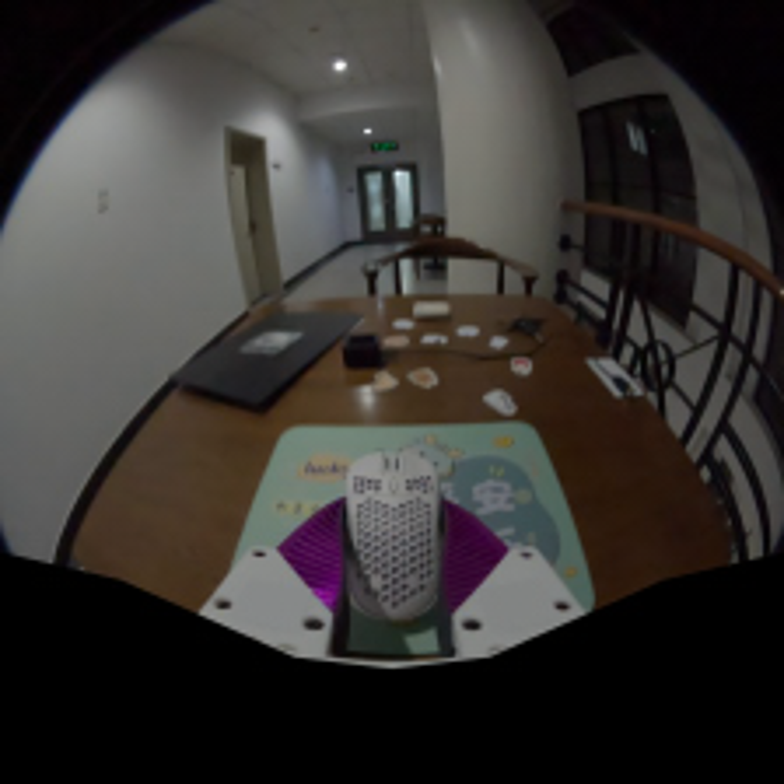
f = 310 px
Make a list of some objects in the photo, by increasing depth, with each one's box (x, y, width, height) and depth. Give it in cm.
1. green mouse pad: [234, 420, 361, 238]; 25.4 cm
2. sticker: [298, 455, 52, 28]; 27.6 cm
3. sticker: [483, 388, 35, 28]; 34.6 cm
4. sticker: [371, 371, 28, 21]; 39.9 cm
5. sticker: [406, 368, 32, 20]; 40.1 cm
6. sticker: [511, 357, 21, 21]; 40.8 cm
7. small black box: [343, 336, 42, 32]; 41.3 cm
8. black laptop: [172, 312, 188, 98]; 42.8 cm
9. sticker: [242, 332, 59, 25]; 48.7 cm
10. wooden chair: [364, 238, 175, 60]; 123.9 cm

